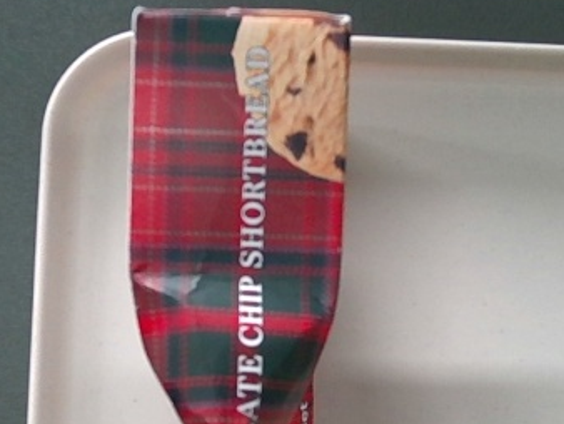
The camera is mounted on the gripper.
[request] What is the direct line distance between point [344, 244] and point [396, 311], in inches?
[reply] 1.0
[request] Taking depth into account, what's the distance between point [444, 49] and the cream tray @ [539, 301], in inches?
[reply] 3.1
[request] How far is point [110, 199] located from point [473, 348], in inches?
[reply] 4.5
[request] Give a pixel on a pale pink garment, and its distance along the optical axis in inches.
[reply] Not in frame
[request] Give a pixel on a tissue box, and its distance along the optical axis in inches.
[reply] No tissue box in this image
